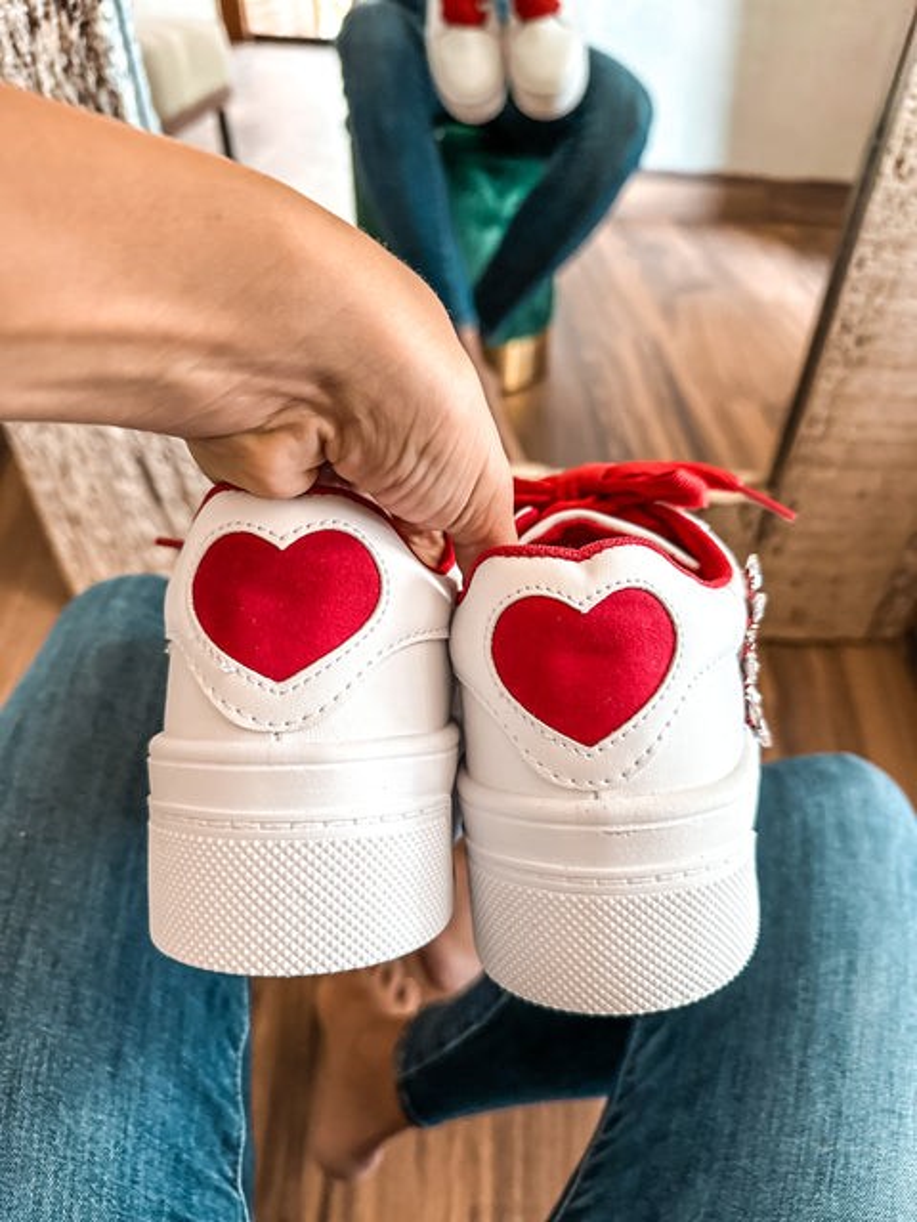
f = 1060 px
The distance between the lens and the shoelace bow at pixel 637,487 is 32.0 cm.
